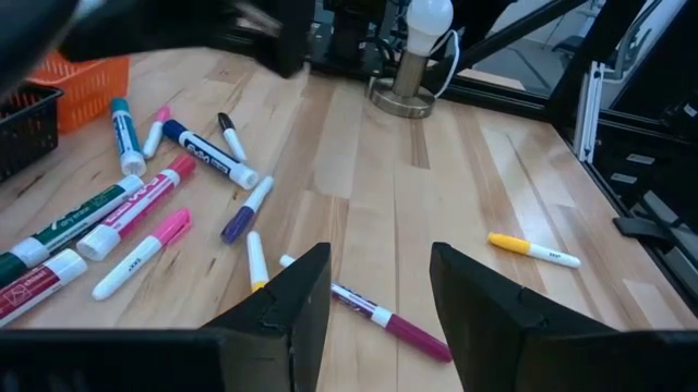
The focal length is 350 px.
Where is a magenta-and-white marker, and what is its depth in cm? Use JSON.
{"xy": [100, 241], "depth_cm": 23.4}
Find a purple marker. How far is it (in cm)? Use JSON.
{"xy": [236, 227], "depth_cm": 27.5}
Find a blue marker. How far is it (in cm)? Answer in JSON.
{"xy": [245, 178], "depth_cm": 31.5}
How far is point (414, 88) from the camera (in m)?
0.505
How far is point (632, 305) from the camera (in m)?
0.306
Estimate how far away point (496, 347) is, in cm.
6.9
